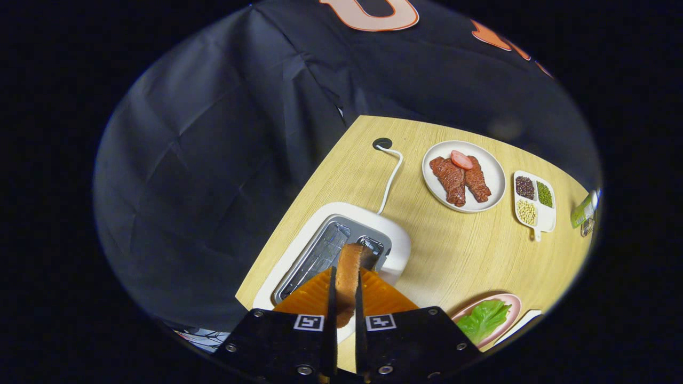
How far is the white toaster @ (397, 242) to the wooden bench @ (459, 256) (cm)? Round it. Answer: 20 centimetres
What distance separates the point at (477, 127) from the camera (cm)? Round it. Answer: 43 centimetres
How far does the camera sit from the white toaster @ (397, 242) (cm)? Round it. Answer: 16 centimetres
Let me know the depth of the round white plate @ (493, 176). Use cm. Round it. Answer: 29 centimetres
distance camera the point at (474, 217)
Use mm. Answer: 276 millimetres
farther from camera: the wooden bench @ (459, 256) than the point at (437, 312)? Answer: Yes
